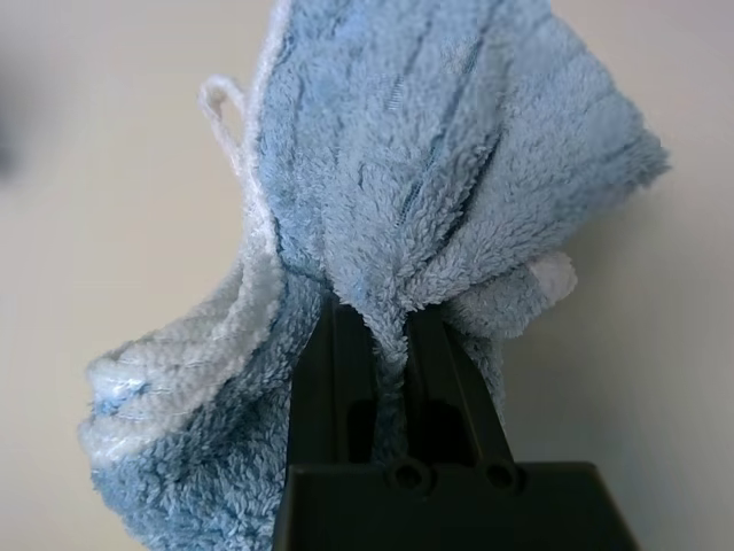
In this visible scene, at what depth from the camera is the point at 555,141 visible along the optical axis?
0.353 feet

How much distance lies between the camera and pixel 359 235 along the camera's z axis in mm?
112

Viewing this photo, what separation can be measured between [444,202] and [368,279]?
0.03 m

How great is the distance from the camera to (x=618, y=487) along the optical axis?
186 mm

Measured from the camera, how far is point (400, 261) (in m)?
0.11

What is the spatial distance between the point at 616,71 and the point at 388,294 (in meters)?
0.17

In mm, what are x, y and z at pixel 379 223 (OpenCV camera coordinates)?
(4, -13, 111)

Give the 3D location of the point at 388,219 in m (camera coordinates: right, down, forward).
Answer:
(0.007, -0.013, 0.110)

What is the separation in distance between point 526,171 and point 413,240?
0.03m

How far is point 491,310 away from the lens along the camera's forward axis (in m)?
0.12

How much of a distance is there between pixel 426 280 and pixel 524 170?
0.117 feet

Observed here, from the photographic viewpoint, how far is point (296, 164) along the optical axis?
0.12 meters

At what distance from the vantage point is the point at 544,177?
0.11 metres

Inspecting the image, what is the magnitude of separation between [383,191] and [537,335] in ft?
0.41

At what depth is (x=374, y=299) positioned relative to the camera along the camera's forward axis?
0.11 m

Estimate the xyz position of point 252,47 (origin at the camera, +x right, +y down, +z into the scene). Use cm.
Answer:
(-6.2, -13.2, 25.9)

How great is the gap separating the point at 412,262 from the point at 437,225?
1.1 centimetres

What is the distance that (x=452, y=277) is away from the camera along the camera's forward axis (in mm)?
110
